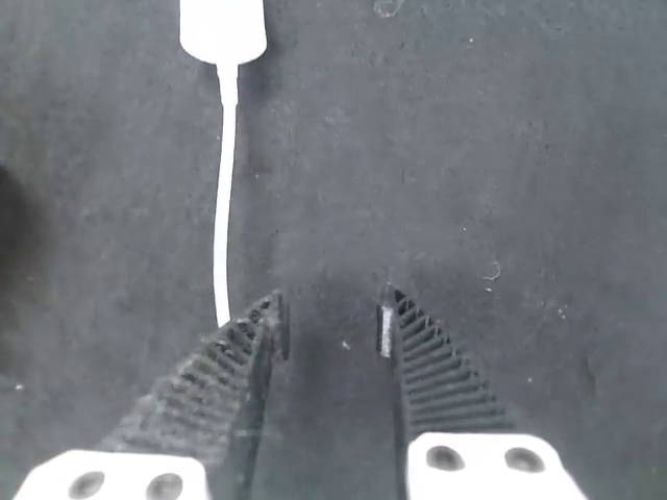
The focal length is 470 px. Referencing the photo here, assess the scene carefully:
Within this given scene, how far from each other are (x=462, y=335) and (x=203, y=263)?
0.271 ft

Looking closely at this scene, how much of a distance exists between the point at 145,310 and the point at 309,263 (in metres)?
0.051

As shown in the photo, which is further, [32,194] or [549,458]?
[32,194]

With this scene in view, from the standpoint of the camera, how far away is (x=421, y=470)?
7.3 cm

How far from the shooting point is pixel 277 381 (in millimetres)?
142

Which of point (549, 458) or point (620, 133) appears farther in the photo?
point (620, 133)

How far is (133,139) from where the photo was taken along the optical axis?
145 millimetres

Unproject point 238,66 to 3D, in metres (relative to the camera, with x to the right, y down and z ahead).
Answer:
(-0.028, -0.056, 0.149)

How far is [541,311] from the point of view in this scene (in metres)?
0.148

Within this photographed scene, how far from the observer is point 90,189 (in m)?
0.143

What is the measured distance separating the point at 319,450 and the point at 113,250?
0.086 m

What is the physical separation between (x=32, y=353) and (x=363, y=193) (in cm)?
10.9

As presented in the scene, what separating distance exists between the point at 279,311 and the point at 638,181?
124 millimetres

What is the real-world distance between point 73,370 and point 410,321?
0.099 m

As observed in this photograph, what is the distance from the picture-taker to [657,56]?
6.24 inches

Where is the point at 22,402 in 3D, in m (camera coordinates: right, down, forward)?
(-0.089, 0.046, 0.137)

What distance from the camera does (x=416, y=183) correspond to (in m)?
0.150

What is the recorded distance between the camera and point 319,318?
14.5 centimetres

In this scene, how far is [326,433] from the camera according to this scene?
0.465 feet

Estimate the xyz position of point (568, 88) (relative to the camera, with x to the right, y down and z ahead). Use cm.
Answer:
(7.9, -5.2, 15.5)

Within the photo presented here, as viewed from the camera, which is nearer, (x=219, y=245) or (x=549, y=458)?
(x=549, y=458)
